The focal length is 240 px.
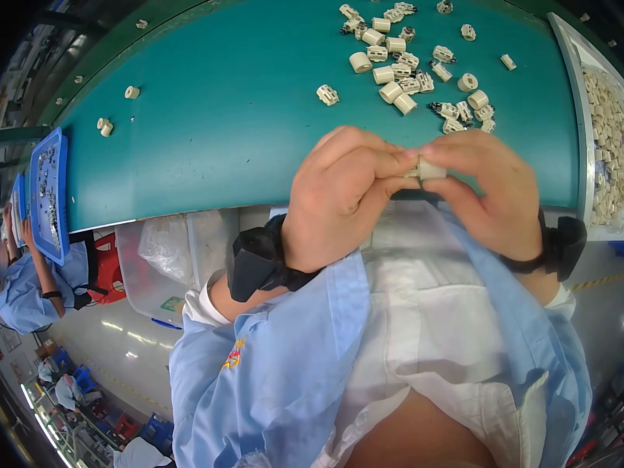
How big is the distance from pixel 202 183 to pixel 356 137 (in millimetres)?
218

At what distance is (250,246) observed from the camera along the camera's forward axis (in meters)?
0.163

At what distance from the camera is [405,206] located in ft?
0.966

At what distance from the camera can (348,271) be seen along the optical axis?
17.7cm

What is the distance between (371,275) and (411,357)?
0.072m

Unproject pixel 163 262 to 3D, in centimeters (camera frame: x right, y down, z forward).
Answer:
(-55.9, 9.8, 77.2)

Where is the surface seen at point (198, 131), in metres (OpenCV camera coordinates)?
(-0.146, -0.131, 0.260)

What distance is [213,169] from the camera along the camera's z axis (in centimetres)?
27.1

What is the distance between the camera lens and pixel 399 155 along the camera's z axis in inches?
5.55

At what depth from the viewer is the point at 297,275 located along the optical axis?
0.206 metres

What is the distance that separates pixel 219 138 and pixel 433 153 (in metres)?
0.237

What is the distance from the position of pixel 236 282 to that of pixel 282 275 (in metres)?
0.039

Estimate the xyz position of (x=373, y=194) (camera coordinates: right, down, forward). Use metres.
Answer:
(0.042, -0.028, 0.160)

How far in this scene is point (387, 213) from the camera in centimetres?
29.2

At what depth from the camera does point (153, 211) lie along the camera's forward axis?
0.989ft

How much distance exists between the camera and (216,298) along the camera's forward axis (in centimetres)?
25.9

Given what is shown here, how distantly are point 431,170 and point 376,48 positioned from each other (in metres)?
0.169
